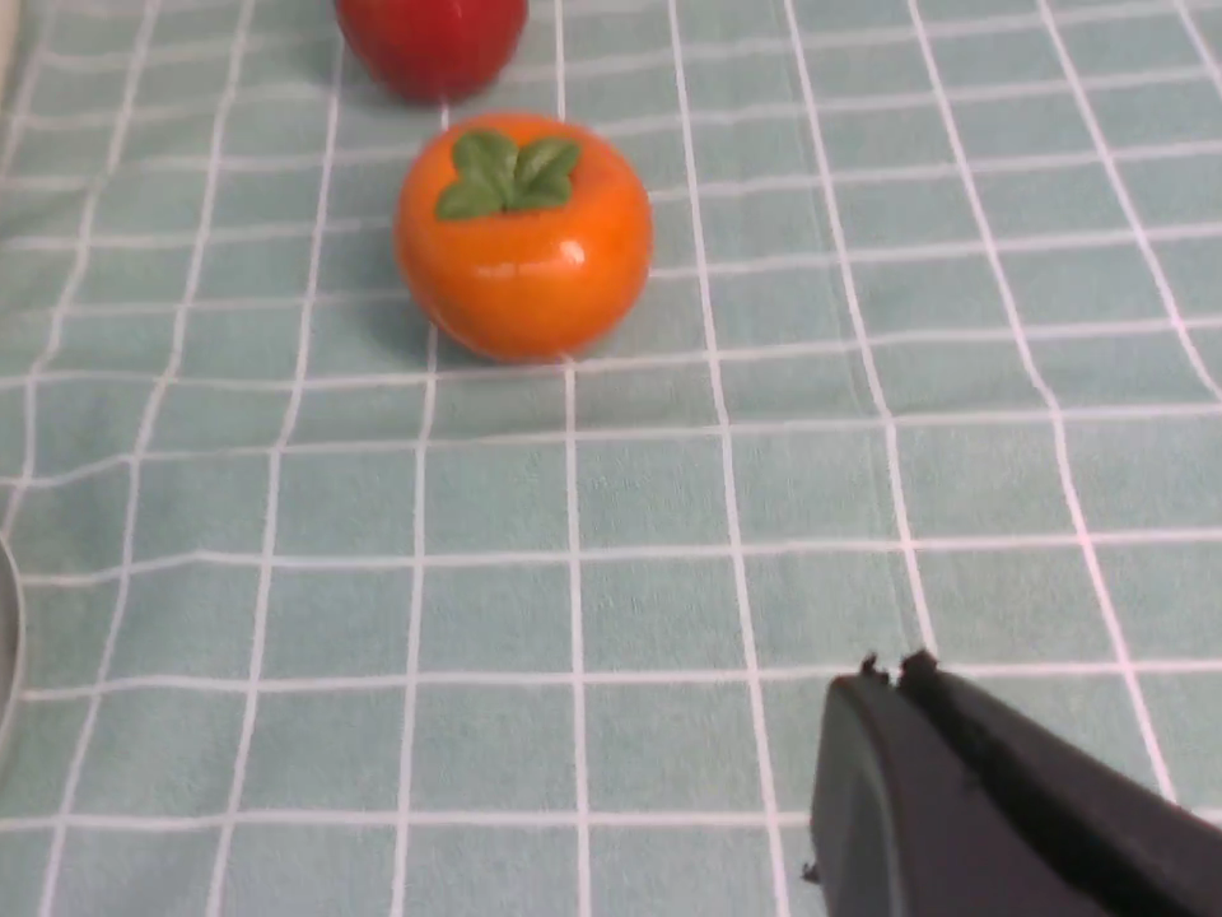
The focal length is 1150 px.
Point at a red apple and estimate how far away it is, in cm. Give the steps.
Pixel: (430, 45)
Edge pixels: (353, 52), (514, 52)
Span in pixels = 514 - 353 = 161 px
True span: about 6.5 cm
Depth = focal length * true span / span in pixels = 1150 * 6.5 / 161 = 46.4 cm
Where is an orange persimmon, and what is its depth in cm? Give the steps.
Pixel: (523, 241)
Edge pixels: (395, 236), (653, 236)
Span in pixels = 653 - 395 = 258 px
True span: about 8.3 cm
Depth = focal length * true span / span in pixels = 1150 * 8.3 / 258 = 37.0 cm
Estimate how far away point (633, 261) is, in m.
0.363
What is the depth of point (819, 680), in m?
0.313
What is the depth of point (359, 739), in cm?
32.4
